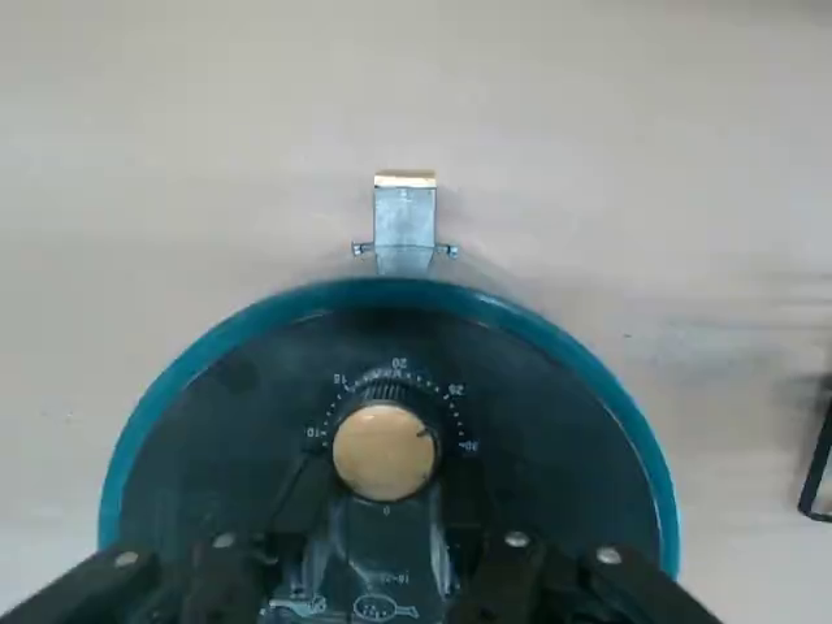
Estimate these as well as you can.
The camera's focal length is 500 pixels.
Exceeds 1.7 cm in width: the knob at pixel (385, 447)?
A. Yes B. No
A. Yes

